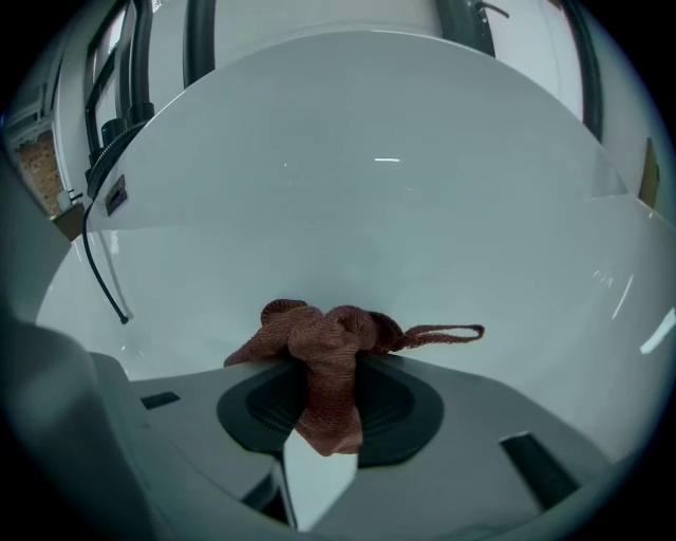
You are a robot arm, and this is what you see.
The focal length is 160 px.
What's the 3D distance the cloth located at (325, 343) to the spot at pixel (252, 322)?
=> 8.4 cm
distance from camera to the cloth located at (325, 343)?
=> 8.4 cm
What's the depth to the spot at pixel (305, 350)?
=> 8.4 cm
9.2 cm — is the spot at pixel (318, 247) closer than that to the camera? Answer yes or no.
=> no
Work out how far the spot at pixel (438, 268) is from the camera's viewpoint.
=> 12.2 cm
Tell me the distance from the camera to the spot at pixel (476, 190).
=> 11.5 cm
